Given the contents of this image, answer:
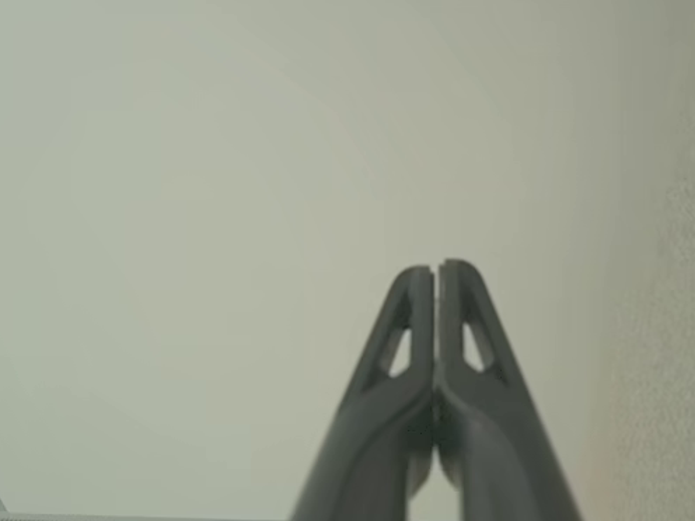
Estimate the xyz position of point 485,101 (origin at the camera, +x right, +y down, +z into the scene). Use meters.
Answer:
(0.147, -0.170, 0.723)

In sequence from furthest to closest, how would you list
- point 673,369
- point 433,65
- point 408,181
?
point 408,181
point 433,65
point 673,369

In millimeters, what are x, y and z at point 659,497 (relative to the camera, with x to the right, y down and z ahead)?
(165, 126, 357)

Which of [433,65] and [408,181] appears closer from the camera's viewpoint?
[433,65]

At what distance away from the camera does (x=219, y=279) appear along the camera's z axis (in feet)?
2.977

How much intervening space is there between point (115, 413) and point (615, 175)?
0.784 m

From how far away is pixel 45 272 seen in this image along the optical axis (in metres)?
0.929

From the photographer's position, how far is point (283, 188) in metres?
0.819

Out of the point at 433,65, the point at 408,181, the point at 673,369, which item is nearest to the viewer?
the point at 673,369

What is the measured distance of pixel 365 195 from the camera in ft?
2.658

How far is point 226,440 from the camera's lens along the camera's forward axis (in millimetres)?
1090

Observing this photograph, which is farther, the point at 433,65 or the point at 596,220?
the point at 596,220

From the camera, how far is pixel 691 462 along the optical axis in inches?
12.38

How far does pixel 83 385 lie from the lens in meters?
1.047

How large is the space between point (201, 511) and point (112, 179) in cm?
62.4

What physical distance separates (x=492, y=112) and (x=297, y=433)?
23.01 inches

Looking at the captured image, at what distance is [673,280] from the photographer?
35.2 centimetres

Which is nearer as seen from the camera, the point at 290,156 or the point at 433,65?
the point at 433,65

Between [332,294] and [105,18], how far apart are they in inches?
16.15

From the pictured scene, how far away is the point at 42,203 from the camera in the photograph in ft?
2.846

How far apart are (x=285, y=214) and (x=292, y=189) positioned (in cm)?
3.8

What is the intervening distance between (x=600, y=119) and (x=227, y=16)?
0.404 m

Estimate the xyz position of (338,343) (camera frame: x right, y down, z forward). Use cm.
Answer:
(-1.1, 11.2, 94.9)
